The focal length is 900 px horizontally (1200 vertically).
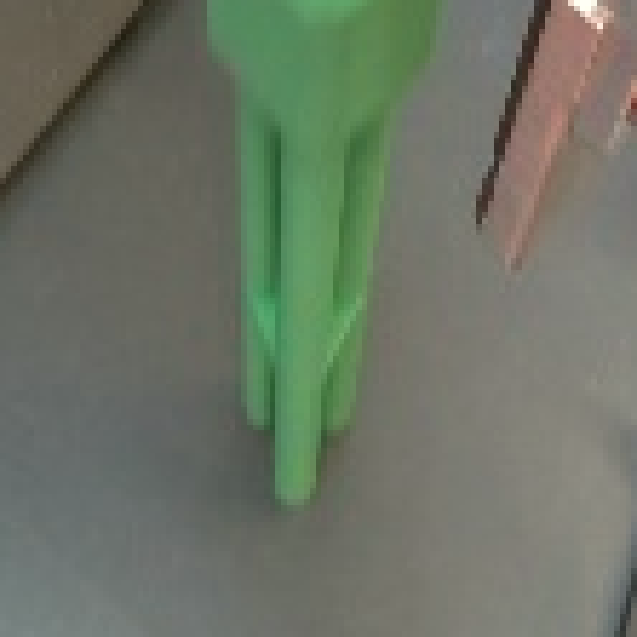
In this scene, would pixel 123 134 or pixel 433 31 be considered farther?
pixel 123 134

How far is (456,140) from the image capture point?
310mm

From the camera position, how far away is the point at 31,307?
0.276 m

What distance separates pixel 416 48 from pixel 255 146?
4.2 cm

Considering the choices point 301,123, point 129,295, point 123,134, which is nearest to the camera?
point 301,123

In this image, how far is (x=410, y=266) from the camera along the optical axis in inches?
11.40

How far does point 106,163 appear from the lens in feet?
0.981

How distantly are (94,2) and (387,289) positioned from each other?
0.126 meters

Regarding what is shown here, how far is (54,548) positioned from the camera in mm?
249

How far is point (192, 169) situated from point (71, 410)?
7.4 centimetres

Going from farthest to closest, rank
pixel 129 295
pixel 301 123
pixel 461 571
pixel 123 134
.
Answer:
pixel 123 134 → pixel 129 295 → pixel 461 571 → pixel 301 123

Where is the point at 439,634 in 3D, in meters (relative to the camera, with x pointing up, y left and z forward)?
(-0.061, -0.031, 0.247)

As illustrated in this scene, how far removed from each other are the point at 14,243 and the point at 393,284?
0.400ft

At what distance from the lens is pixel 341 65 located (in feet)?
0.444

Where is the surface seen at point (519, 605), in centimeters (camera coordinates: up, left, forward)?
(-5.6, -5.3, 25.1)

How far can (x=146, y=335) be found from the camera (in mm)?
275

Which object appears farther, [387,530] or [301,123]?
[387,530]

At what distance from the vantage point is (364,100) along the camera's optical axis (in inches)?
5.78

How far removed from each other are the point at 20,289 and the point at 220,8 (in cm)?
15.7

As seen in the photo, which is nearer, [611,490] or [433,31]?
[433,31]

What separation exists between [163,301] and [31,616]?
7.9 centimetres

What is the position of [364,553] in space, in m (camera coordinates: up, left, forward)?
(-0.047, -0.012, 0.254)

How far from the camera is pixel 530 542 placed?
0.846 ft
